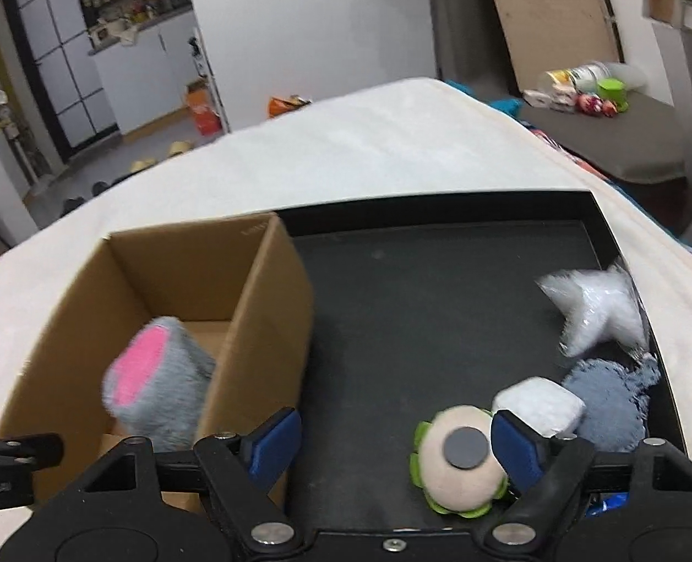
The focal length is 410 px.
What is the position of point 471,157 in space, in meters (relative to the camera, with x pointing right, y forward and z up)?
(0.140, 0.440, 0.145)

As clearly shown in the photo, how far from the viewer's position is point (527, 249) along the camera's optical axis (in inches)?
12.29

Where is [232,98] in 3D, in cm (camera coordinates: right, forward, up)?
(-45.2, 144.0, 70.9)

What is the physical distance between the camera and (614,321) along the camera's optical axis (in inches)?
8.43

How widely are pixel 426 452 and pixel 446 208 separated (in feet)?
0.706

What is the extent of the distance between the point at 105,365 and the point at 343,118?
492 millimetres

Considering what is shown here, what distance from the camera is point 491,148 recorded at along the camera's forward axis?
0.445 metres

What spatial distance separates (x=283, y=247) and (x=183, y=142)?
199.0 cm

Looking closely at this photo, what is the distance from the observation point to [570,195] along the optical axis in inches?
12.15

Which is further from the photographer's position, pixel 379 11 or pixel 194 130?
pixel 194 130

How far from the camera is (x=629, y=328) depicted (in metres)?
0.208

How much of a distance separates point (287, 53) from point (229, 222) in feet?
4.643

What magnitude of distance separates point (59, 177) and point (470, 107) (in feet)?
10.236

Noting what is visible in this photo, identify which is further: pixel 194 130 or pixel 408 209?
pixel 194 130

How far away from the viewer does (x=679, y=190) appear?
0.443 m

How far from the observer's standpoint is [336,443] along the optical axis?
235mm

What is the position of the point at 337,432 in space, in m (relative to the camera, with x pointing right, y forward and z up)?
(-0.007, 0.239, -0.093)

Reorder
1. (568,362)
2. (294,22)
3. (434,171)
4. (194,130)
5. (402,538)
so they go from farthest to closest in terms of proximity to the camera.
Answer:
(194,130)
(294,22)
(434,171)
(568,362)
(402,538)

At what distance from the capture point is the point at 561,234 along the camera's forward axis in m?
0.316

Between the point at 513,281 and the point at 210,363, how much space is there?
222 mm

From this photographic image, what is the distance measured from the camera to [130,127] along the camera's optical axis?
93.45 inches

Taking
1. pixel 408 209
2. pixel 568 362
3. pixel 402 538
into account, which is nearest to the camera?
pixel 402 538

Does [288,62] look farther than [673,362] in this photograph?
Yes
